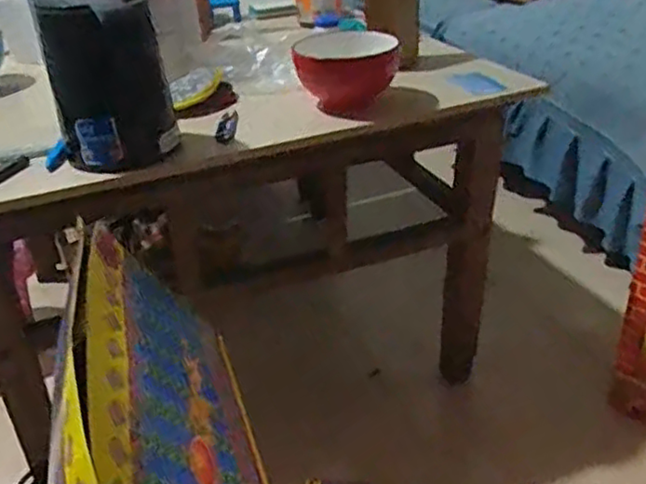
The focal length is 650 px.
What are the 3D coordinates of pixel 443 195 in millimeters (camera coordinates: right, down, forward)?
(179, -69, 969)

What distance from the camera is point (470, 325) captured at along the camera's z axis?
1083 mm

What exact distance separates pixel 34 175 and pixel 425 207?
0.520 meters

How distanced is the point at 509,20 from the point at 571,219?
0.527 meters

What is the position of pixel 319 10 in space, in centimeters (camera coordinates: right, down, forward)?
(-0.6, -41.9, 118.0)

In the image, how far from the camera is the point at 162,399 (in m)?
0.345

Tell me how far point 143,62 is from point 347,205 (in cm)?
32.2

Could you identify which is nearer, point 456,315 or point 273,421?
point 273,421

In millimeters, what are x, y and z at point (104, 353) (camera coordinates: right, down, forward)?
(-110, 56, 327)

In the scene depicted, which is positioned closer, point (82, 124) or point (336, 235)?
point (82, 124)

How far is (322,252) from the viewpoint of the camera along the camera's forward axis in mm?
918

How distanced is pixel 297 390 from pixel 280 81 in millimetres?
478

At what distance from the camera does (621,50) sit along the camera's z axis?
1.270m

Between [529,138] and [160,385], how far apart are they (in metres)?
1.281

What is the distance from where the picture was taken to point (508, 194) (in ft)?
5.716

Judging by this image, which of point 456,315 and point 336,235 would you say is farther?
point 456,315

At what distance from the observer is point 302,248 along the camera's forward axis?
0.906 metres

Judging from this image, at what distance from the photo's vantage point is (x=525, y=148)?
149.3 centimetres

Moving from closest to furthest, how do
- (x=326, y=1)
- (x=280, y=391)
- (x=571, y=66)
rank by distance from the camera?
(x=280, y=391) < (x=326, y=1) < (x=571, y=66)

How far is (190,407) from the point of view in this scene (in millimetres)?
364

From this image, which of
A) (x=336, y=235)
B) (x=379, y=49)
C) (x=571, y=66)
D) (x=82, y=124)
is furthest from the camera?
(x=571, y=66)

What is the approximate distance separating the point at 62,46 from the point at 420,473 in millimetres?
825

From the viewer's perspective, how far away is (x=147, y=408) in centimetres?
32.7
